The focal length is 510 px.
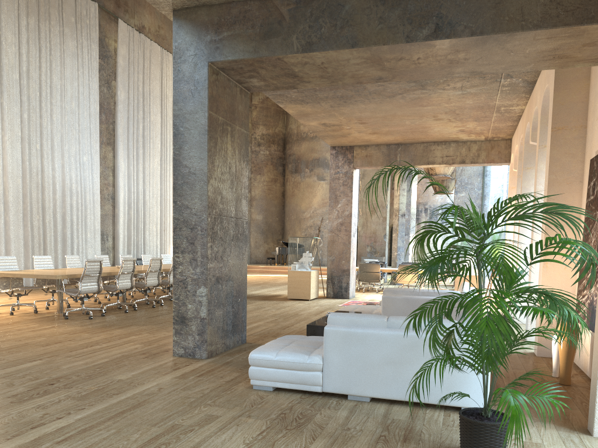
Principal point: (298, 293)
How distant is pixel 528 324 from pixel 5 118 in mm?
12943

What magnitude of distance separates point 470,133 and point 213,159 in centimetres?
750

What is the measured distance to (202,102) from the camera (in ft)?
18.4

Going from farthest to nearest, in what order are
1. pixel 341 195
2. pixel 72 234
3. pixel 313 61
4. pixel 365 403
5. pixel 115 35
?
1. pixel 115 35
2. pixel 72 234
3. pixel 341 195
4. pixel 313 61
5. pixel 365 403

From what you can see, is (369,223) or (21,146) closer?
(21,146)

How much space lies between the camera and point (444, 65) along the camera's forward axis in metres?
5.47

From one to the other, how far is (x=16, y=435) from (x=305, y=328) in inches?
204

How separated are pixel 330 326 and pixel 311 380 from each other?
502mm

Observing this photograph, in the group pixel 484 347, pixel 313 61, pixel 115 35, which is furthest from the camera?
pixel 115 35

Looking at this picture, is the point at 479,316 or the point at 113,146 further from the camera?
the point at 113,146

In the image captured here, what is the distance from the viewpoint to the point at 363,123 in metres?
10.5

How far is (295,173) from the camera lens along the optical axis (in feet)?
90.7

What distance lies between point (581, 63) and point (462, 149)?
6826 millimetres

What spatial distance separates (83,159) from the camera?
51.3 ft

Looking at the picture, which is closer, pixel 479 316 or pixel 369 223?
pixel 479 316

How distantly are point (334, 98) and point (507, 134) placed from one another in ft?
15.2

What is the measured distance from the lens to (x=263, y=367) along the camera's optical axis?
4.59 m

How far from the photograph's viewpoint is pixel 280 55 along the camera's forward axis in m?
5.30

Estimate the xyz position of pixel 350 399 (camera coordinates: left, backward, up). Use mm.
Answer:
(-436, -4381, -911)

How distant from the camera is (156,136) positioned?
63.1 feet

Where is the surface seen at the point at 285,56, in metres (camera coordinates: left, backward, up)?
(0.14, -5.31, 2.46)

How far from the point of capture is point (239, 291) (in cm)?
658

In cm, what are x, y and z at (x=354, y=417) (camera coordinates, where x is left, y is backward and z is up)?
(-42, -392, -95)
